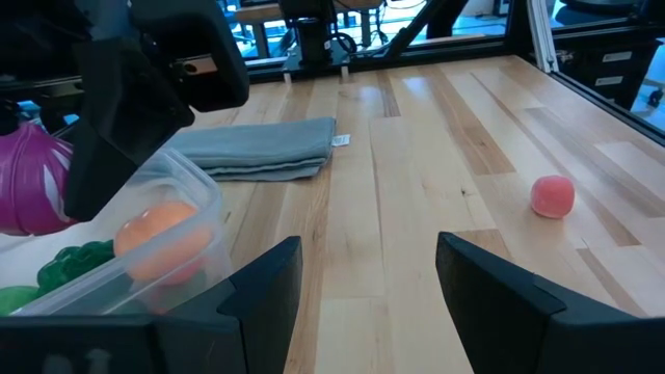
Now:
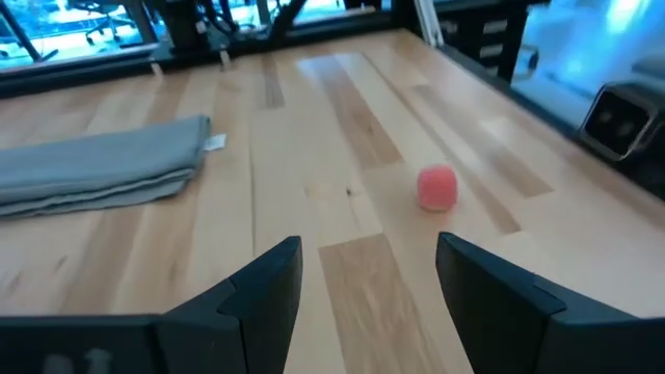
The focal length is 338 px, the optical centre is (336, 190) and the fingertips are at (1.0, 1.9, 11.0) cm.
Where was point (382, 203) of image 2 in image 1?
[496, 204]
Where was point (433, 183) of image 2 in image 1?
[550, 192]
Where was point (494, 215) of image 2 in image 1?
[610, 228]
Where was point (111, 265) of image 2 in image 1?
[265, 223]
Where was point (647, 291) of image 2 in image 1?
out of view
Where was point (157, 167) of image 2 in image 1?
[297, 154]
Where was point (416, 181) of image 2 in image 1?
[531, 190]
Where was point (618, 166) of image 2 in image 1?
out of view
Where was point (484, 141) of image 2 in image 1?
[601, 162]
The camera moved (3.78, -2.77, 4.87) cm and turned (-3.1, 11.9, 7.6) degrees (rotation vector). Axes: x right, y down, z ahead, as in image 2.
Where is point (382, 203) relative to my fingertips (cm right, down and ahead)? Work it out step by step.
Same point in image 1: (496, 204)
Lens distortion: small
Without the rotation = (496, 204) rotated by (3.1, -11.9, -7.6) degrees = (416, 170)
Parallax in x = 416 − 382 = 34 px
Pixels from centre = 416 − 336 = 80 px
Depth = (focal length × move right − pixels from centre × move ahead) / parallax = (338 × 3.78 − 80 × 4.87) / 34 = (1277.64 − 389.6) / 34 = 888.04 / 34 = 26.1 cm
Right of the camera = (x − centre x) × depth / focal length = (382 − 336) × 26.1 / 338 = 3.6 cm
Down from the camera = (y − centre y) × depth / focal length = (203 − 190) × 26.1 / 338 = 1.0 cm
Offset = (right, down, depth) − fingertips = (3.6, 1.0, 26.1) − (1.0, 1.9, 11.0) = (2.6, -0.9, 15.1) cm
Would closing now pinch that exact spot? no
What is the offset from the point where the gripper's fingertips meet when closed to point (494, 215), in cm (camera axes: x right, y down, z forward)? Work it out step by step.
Same point in image 1: (610, 228)
Lens distortion: small
Without the rotation = (610, 228) rotated by (3.1, -11.9, -7.6) degrees = (510, 178)
Parallax in y = 178 − 215 = -37 px
Pixels from centre = 178 − 190 = -12 px
Depth = (focal length × move down − pixels from centre × move ahead) / parallax = (338 × (-2.77) − (-12) × 4.87) / (-37) = (-936.26 − (-58.44)) / (-37) = -877.82 / (-37) = 23.7 cm
Right of the camera = (x − centre x) × depth / focal length = (494 − 336) × 23.7 / 338 = 11.1 cm
Down from the camera = (y − centre y) × depth / focal length = (215 − 190) × 23.7 / 338 = 1.8 cm
Offset = (right, down, depth) − fingertips = (11.1, 1.8, 23.7) − (1.0, 1.9, 11.0) = (10.1, -0.1, 12.7) cm
Would closing now pinch that exact spot? no
